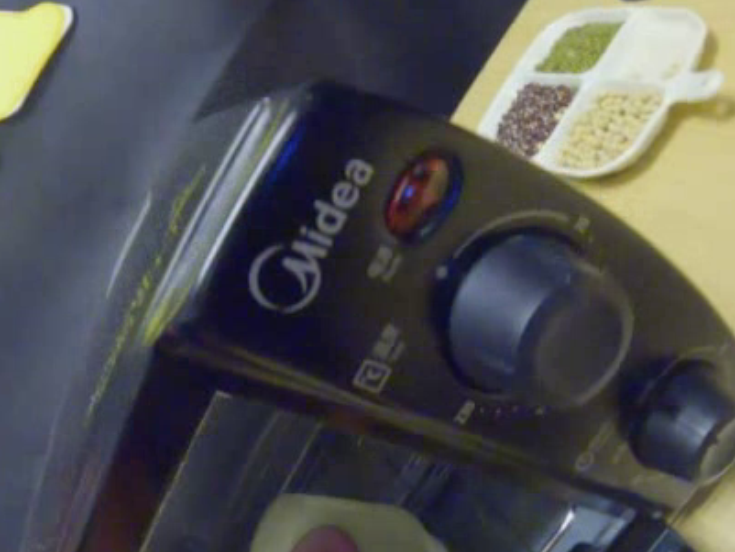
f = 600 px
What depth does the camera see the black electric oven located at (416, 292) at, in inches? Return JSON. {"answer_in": 4.4}
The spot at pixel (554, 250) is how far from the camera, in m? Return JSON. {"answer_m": 0.116}
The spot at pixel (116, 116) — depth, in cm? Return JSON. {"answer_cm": 49.3}
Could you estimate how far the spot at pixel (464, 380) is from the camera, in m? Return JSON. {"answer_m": 0.122}
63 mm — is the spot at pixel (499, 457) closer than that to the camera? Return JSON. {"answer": false}
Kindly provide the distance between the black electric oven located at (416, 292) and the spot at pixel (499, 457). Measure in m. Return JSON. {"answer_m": 0.055}
